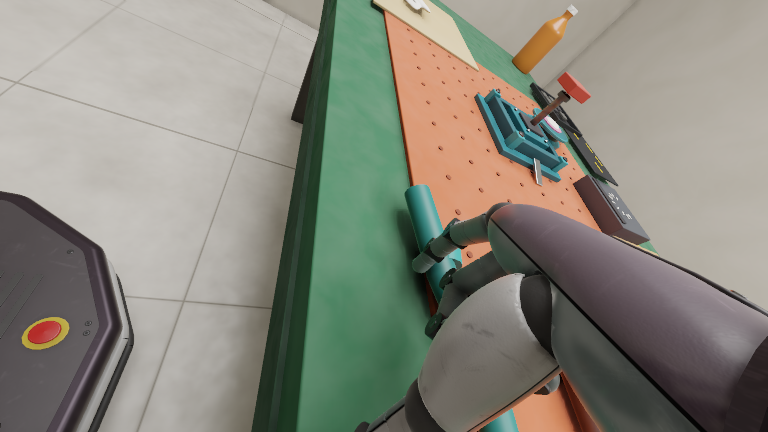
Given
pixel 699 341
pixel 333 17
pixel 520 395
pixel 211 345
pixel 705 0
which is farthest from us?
pixel 705 0

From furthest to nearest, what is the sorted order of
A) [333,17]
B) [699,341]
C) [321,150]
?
1. [333,17]
2. [321,150]
3. [699,341]

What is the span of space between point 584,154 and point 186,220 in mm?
1249

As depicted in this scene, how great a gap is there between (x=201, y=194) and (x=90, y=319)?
1.768 ft

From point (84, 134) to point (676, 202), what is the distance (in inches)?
104.14

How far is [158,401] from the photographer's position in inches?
24.31

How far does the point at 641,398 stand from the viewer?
0.046 m

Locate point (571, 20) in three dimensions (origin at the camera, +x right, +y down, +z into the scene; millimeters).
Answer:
(1400, -1460, 2018)

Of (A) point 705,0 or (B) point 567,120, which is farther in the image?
(A) point 705,0

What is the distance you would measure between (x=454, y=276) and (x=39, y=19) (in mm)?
1657

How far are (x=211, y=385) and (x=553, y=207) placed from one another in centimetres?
87.8

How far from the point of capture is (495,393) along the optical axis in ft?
0.245

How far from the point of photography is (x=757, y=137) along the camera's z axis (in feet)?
4.301

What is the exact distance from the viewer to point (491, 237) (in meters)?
0.109

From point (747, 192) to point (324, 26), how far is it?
6.657 feet

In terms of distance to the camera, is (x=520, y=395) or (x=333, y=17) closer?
(x=520, y=395)

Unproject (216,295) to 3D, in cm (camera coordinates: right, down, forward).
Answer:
(-48.6, 23.1, 78.4)

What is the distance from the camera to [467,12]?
193.3 cm

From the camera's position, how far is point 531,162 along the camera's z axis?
516 millimetres

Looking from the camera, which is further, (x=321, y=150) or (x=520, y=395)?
(x=321, y=150)

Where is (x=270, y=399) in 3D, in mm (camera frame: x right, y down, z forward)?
(-81, 131, 192)

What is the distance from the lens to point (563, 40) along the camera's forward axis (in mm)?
2130

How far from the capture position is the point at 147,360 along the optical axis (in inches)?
25.33
